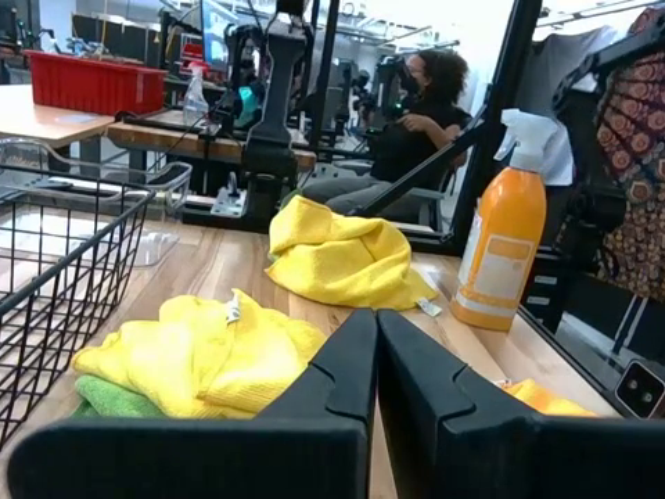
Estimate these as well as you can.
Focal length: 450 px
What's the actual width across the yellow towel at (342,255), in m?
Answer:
0.116 metres
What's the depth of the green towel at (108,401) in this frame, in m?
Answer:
0.292 metres
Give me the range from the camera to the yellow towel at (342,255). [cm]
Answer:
56.2 centimetres
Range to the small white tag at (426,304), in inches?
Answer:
23.3 inches
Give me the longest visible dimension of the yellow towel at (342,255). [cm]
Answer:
21.3 centimetres
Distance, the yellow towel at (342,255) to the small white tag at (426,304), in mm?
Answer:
130 millimetres
